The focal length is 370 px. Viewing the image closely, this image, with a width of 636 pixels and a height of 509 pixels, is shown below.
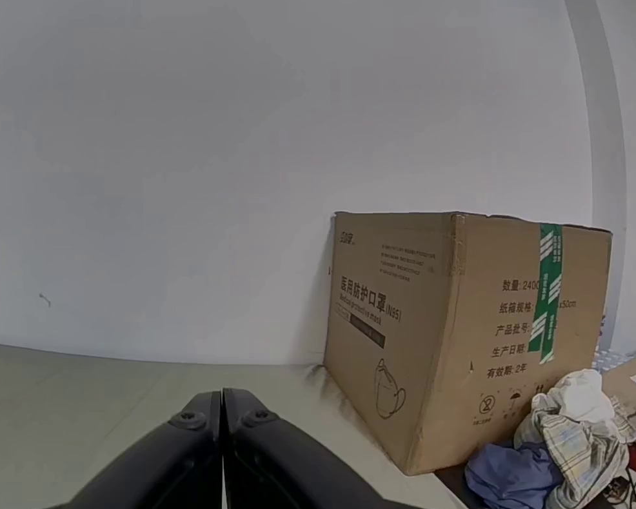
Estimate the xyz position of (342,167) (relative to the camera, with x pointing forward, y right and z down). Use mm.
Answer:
(1170, 84, -278)

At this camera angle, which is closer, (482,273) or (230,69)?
(482,273)

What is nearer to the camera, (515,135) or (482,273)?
(482,273)

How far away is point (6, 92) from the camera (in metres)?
0.811

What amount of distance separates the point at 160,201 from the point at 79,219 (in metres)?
0.265

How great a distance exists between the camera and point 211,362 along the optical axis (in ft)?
3.644

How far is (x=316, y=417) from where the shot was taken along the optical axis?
84.2 centimetres

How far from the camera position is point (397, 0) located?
1.175 metres

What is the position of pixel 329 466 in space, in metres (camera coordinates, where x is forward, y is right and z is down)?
(0.071, 0.005, 0.045)

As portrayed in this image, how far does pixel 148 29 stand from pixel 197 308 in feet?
3.019

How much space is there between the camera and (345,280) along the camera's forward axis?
107.2 centimetres

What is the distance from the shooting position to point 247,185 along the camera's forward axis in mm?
1089

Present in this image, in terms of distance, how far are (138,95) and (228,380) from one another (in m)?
0.903

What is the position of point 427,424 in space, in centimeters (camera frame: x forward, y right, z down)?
(62.9, 21.6, 31.0)

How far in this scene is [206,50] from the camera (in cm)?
100.4

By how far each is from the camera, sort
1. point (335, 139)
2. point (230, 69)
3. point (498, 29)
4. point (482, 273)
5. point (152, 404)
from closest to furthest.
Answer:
1. point (482, 273)
2. point (152, 404)
3. point (230, 69)
4. point (335, 139)
5. point (498, 29)

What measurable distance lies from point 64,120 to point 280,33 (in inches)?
30.16

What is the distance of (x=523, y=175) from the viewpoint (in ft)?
4.632

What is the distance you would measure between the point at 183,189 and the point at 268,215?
274 millimetres

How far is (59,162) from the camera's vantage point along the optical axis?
2.968 feet

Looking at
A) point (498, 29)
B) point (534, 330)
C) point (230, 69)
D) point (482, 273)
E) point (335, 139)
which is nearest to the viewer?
point (482, 273)

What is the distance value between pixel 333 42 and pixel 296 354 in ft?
3.468

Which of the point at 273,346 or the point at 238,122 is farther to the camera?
the point at 273,346
